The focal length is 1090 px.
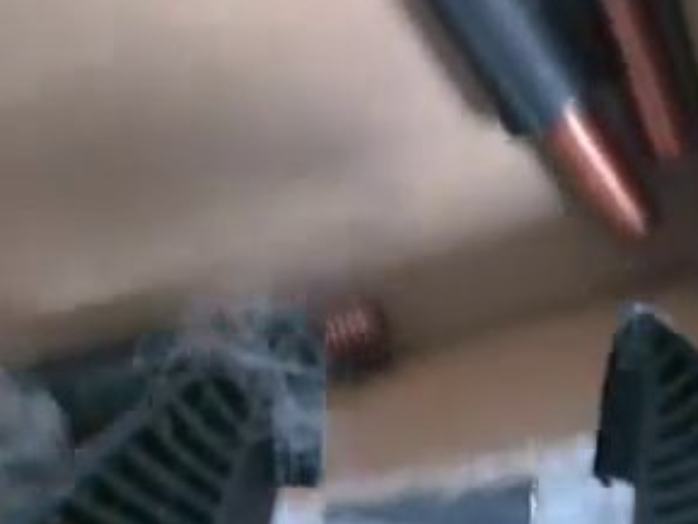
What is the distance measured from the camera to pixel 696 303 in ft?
0.53

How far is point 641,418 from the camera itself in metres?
0.11

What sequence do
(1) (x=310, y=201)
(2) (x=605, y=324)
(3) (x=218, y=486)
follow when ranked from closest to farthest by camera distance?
(3) (x=218, y=486) < (2) (x=605, y=324) < (1) (x=310, y=201)

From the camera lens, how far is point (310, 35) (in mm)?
181

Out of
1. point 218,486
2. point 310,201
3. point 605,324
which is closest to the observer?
point 218,486

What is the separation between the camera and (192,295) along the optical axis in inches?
7.64

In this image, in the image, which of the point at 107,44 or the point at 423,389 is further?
the point at 107,44

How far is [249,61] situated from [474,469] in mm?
82

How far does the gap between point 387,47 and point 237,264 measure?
4.6cm

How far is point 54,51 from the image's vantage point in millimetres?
191

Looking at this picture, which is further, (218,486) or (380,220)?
(380,220)

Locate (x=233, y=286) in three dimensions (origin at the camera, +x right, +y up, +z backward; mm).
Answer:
(-20, -4, -192)

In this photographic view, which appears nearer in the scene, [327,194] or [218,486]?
[218,486]

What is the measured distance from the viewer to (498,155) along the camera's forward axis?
0.582 ft

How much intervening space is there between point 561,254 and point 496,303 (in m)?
0.01

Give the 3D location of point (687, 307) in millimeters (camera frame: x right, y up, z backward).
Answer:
(50, -7, -161)

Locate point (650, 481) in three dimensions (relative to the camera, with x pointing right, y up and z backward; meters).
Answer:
(0.027, -0.020, -0.099)

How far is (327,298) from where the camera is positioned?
18.9 cm

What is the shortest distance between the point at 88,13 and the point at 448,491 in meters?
0.10

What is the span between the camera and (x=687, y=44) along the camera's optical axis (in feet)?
0.53

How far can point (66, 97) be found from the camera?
0.19m

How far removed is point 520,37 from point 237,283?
0.07m
